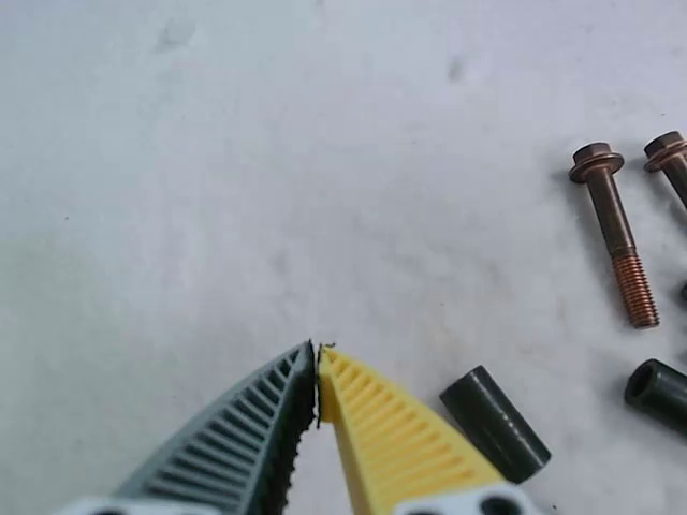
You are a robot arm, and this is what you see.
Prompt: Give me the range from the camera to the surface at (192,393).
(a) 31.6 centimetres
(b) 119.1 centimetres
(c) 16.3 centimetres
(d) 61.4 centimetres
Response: (c) 16.3 centimetres

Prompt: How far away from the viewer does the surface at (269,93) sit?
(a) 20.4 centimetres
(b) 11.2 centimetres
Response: (a) 20.4 centimetres

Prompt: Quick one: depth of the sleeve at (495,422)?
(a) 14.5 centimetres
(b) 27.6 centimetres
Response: (a) 14.5 centimetres

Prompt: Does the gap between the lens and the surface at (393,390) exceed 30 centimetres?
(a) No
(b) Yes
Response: (a) No

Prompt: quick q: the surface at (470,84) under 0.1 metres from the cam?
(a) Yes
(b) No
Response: (b) No

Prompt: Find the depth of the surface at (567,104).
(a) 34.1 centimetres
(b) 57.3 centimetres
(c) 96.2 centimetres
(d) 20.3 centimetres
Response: (d) 20.3 centimetres

